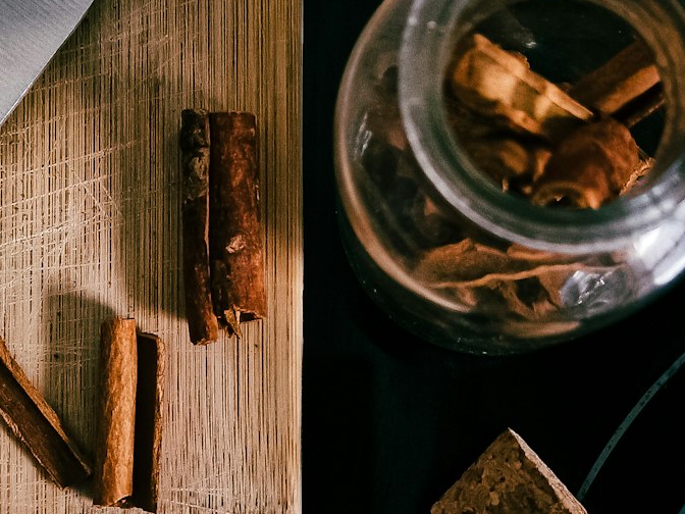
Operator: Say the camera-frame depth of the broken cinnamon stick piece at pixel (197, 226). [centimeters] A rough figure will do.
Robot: Approximately 34 cm
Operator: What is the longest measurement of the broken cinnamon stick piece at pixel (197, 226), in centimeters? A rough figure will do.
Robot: Approximately 5 cm
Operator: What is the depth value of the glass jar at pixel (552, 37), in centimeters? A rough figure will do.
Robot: Approximately 30 cm
